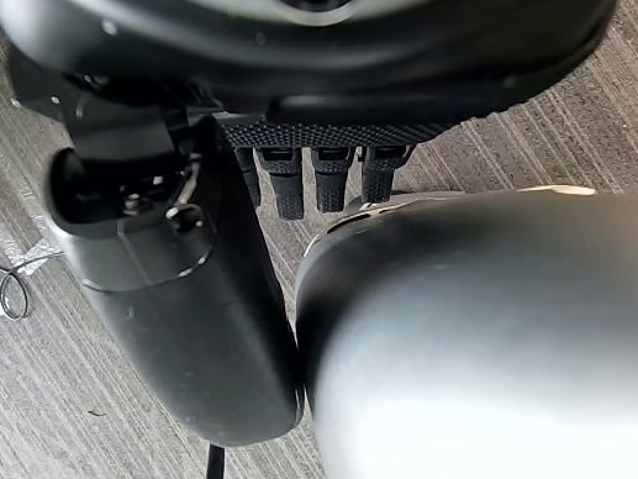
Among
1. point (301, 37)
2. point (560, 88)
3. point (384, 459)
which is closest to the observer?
point (301, 37)

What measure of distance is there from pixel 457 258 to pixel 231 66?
0.054m

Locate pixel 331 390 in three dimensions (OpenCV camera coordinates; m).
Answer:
(0.003, 0.032, 0.079)

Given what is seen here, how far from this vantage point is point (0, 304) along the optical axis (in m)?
0.781

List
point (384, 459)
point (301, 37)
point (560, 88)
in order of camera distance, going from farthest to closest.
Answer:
point (560, 88) → point (384, 459) → point (301, 37)

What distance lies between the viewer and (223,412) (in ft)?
0.272

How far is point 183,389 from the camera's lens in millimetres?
76

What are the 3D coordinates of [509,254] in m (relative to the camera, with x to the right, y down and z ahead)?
(0.036, 0.003, 0.074)

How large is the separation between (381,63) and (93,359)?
0.896m

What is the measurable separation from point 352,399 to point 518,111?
0.738 m

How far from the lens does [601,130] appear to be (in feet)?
2.179

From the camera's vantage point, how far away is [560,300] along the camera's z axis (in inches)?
2.47

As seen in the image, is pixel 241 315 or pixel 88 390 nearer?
pixel 241 315

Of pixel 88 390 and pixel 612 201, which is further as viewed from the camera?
pixel 88 390

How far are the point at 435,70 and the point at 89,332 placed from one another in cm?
87.6

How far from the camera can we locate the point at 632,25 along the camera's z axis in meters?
0.643

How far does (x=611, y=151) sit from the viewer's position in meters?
0.665

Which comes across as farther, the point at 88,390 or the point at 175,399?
the point at 88,390

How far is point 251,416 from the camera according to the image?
0.286 ft

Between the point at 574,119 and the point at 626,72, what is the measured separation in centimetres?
10.5

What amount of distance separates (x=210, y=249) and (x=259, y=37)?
0.104ft

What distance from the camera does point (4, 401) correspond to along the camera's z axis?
32.20 inches

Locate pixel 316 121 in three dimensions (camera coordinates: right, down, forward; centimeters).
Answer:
(0.0, -1.9, 6.2)
